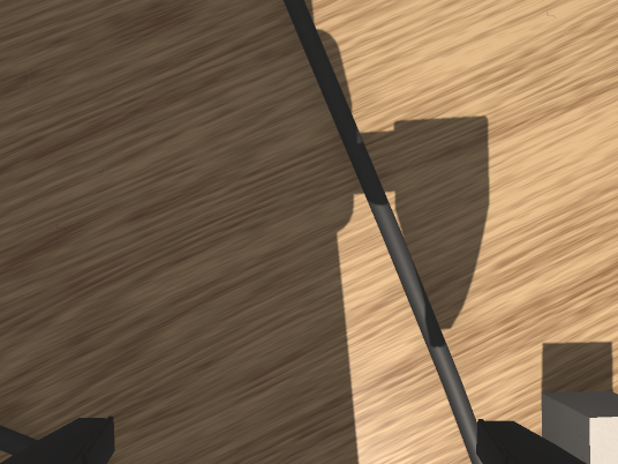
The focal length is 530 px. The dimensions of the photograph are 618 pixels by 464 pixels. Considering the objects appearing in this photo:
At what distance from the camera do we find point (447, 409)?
173mm

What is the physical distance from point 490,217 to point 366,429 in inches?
3.10

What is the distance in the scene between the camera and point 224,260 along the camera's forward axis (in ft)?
0.539

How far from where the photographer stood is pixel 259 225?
0.166 meters

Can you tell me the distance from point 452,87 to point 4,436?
17.2cm

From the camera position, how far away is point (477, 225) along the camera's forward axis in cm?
17.5

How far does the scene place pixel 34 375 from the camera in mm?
156

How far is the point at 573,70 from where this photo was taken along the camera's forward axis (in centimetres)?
18.0

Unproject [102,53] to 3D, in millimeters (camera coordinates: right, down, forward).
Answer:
(-63, -54, 160)

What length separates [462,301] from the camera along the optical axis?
17.4cm

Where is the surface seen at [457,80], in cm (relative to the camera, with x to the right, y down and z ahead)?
(4.8, -4.9, 17.5)

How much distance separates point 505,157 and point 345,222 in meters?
0.057

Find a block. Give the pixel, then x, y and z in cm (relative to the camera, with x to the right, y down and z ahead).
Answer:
[608,436], at (8.4, 5.8, 15.4)

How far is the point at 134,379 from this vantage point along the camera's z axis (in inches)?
6.31

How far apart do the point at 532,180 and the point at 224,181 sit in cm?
10.0
